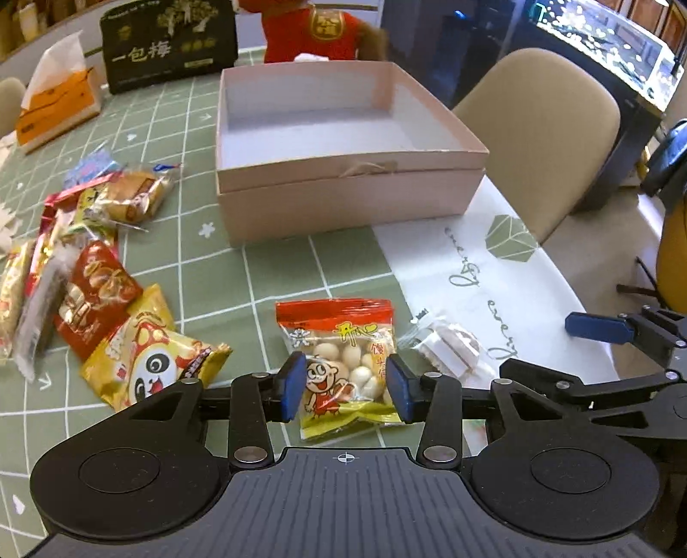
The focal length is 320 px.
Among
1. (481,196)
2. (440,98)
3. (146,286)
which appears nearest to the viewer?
(146,286)

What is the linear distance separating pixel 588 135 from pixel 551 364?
1.876 ft

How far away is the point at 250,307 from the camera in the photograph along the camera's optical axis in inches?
7.82

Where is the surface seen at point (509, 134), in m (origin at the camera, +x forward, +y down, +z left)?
(0.644, -0.361, -0.400)

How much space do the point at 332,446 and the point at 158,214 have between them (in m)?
0.223

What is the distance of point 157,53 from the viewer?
34.6cm

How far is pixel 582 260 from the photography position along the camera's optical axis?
4.504 feet

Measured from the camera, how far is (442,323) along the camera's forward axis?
0.203m

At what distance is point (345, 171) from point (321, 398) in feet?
0.441

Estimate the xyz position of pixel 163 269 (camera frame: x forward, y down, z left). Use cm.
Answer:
(20.7, -1.0, 13.1)

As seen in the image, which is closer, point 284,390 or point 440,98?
point 284,390

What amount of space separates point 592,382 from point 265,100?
0.412m

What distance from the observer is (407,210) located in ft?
0.792

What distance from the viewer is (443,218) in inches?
10.24

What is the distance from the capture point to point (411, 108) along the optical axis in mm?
302

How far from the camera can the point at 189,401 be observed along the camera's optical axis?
7.9 cm

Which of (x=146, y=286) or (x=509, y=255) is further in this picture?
(x=509, y=255)

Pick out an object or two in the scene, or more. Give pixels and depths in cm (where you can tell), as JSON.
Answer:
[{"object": "pink box", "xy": [344, 189], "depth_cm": 20.7}, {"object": "table", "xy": [275, 275], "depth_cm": 21.4}, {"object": "tissue box", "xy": [56, 107]}, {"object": "black bag", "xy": [170, 47], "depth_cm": 34.6}]
